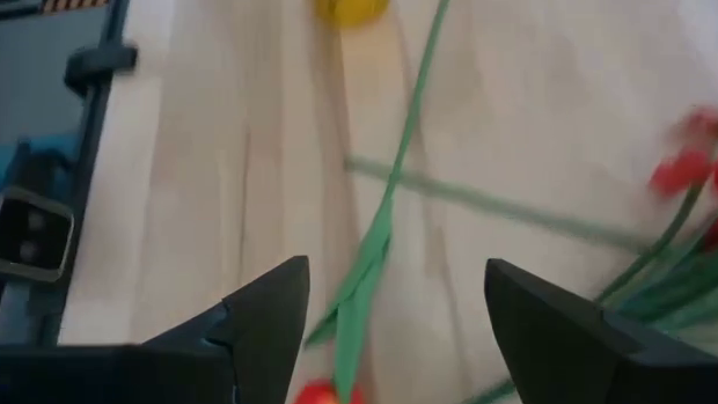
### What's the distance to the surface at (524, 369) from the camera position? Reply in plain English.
The surface at (524, 369) appears at a camera distance of 3.3 inches.

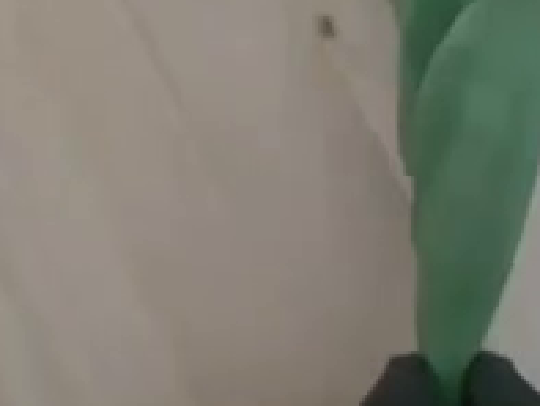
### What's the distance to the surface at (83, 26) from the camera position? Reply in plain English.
The surface at (83, 26) appears at a camera distance of 6.4 inches.

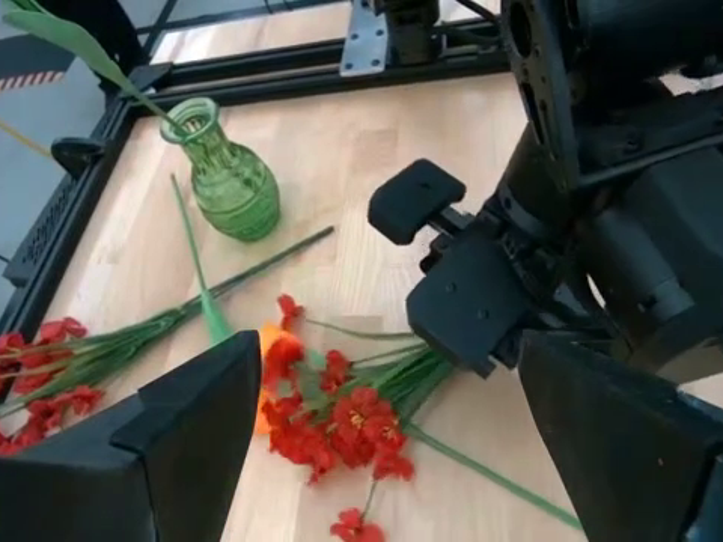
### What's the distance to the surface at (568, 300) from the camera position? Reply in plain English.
The surface at (568, 300) appears at a camera distance of 9.0 inches.

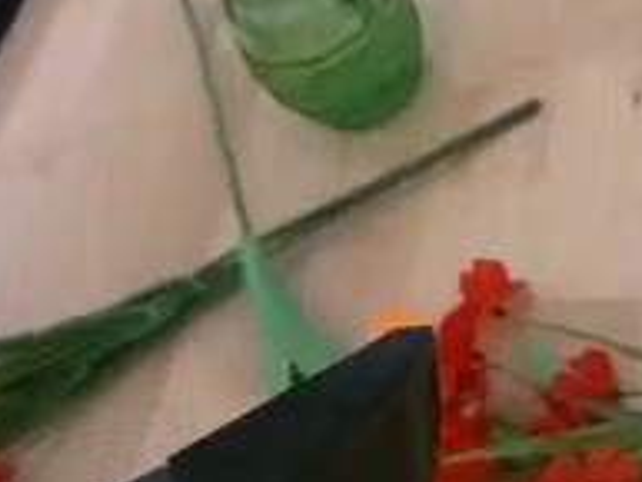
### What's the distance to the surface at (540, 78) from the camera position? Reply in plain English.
The surface at (540, 78) appears at a camera distance of 17.9 inches.

